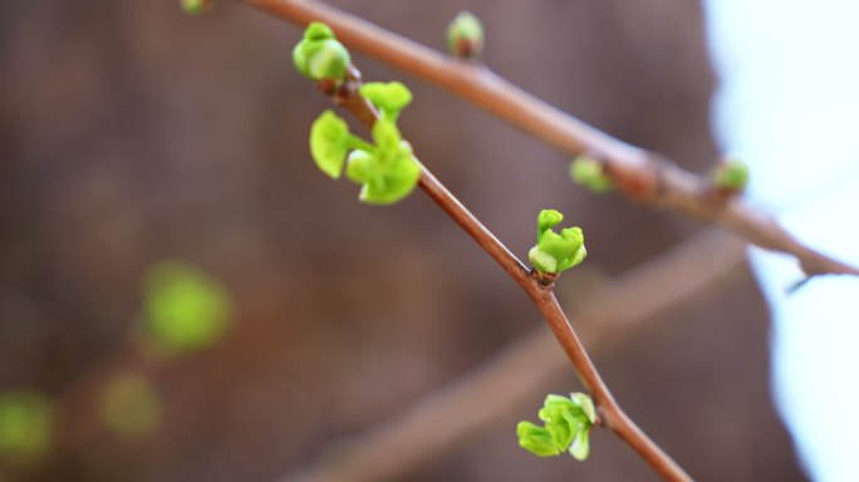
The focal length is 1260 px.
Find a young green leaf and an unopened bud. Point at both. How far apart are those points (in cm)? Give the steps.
Young green leaf: pixel (560, 427), depth ≈ 19.7 cm
Unopened bud: pixel (320, 54), depth ≈ 17.3 cm
Difference across the image ≈ 6.5 cm
Depth difference = 19.7 − 17.3 = 2.4 cm
Total distance = √(difference across the image² + depth difference²) = √(6.5² + 2.4²) = 6.9 cm
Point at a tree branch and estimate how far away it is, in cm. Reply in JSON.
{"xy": [531, 288], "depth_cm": 18.3}
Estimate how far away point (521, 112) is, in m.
0.29
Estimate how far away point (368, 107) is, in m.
0.17
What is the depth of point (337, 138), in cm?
17.4
